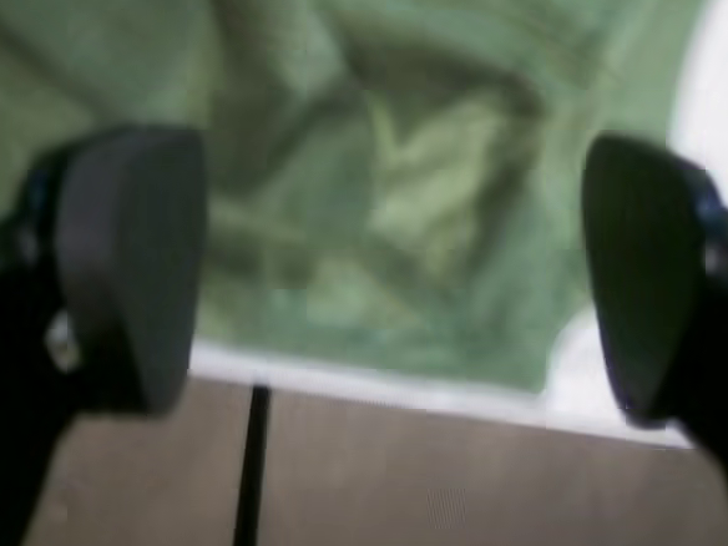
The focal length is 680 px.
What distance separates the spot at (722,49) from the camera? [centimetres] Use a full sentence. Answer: Along the camera's viewing axis, the spot at (722,49) is 18.6 cm out.
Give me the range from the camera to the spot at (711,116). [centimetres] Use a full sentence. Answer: The depth of the spot at (711,116) is 19.6 cm.
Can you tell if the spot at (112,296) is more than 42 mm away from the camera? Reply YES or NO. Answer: YES
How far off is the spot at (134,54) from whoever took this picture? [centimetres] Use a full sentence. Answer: Seen from the camera, the spot at (134,54) lies at a depth of 17.4 cm.
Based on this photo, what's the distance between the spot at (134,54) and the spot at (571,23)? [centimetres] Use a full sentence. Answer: The real-world distance between the spot at (134,54) and the spot at (571,23) is approximately 11.6 cm.
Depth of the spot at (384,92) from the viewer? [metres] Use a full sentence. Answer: Seen from the camera, the spot at (384,92) lies at a depth of 0.185 m.
